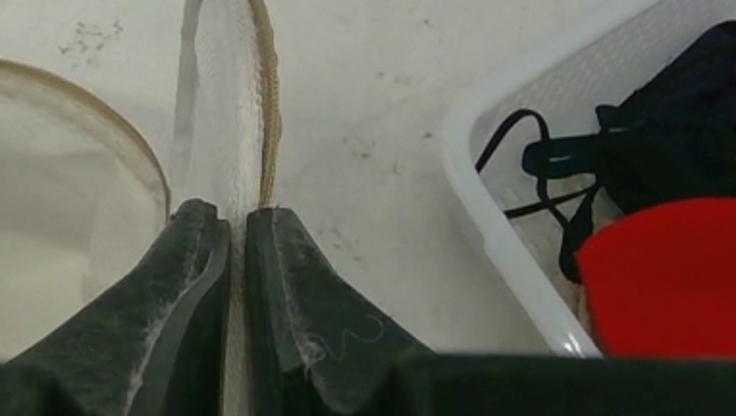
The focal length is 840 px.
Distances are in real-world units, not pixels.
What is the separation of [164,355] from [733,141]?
45.0 centimetres

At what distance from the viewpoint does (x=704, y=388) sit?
0.036m

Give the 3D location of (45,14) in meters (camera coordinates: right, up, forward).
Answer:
(-0.184, 0.110, 0.450)

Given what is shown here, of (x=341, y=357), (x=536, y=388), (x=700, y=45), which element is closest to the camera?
(x=536, y=388)

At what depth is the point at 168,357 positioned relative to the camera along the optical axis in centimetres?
7.8

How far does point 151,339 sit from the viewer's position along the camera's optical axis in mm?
82

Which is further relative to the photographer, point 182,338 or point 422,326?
point 422,326

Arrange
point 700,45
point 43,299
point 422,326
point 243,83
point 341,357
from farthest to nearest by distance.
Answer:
1. point 700,45
2. point 422,326
3. point 43,299
4. point 243,83
5. point 341,357

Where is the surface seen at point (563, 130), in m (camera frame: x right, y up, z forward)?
(0.112, 0.047, 0.506)

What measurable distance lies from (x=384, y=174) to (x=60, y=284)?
189 mm

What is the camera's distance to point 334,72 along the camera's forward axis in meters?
0.493

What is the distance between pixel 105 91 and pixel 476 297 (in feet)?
0.775

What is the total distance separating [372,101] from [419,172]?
0.163ft

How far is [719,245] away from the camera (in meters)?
0.427

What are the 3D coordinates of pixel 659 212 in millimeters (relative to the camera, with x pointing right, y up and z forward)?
(139, -1, 429)

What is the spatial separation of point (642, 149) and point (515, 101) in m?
0.099

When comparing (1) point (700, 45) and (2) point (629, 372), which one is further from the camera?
(1) point (700, 45)

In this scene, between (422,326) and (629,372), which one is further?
(422,326)

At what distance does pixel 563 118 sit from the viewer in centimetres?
50.1

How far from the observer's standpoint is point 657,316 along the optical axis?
0.427 meters

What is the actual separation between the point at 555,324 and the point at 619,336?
63 mm

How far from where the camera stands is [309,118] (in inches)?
18.92

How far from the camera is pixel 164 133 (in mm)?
454
